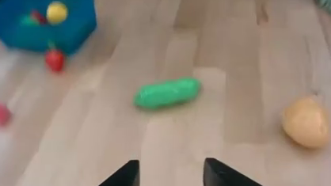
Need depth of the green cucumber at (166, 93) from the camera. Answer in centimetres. Maybe 32.8 centimetres.
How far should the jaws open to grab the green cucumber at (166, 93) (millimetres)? Somewhere near 35 millimetres.
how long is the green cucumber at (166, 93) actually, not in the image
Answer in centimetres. I'd say 8.8 centimetres.
